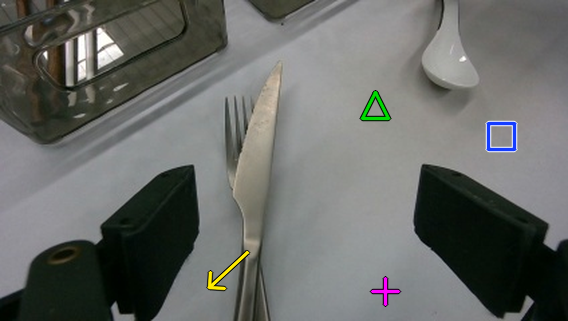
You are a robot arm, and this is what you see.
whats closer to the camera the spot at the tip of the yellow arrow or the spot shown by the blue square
The spot at the tip of the yellow arrow.
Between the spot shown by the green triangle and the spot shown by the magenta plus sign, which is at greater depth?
The spot shown by the green triangle.
